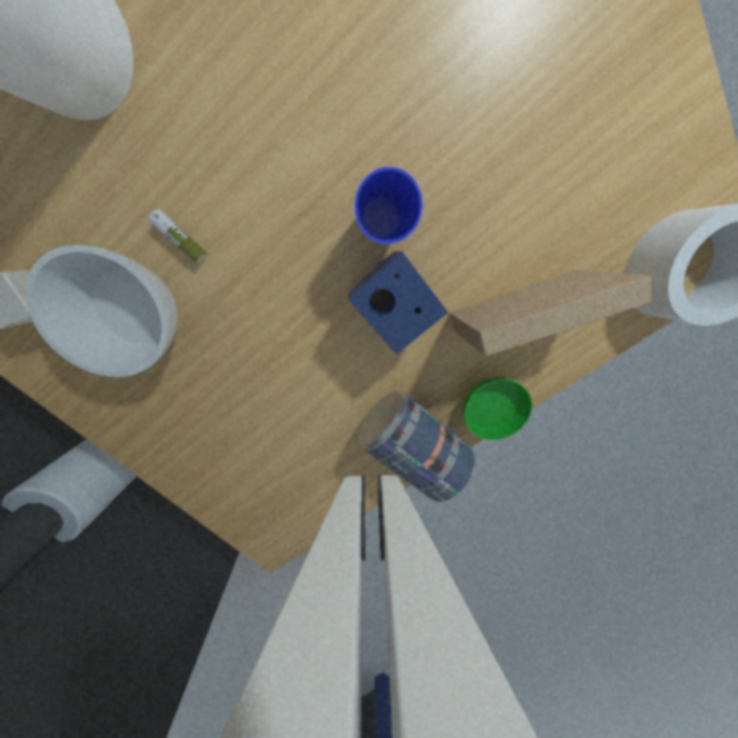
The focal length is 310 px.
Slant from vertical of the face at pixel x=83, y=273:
23 deg
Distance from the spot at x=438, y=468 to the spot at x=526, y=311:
0.165 metres
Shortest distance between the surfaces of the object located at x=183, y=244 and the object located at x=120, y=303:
0.033 metres
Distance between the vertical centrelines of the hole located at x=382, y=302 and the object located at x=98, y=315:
0.243 metres
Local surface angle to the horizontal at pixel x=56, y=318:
76 deg
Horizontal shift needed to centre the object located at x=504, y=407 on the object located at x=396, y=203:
0.233 metres
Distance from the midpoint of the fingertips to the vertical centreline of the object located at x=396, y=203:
0.105 metres
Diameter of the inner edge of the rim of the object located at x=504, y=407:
0.073 metres
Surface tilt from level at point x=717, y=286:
90 deg
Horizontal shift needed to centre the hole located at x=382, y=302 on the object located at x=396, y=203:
0.068 metres
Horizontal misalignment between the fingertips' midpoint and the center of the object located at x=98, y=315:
0.227 metres
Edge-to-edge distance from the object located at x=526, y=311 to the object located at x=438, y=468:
0.078 metres
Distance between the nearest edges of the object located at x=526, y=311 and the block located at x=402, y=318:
0.024 metres
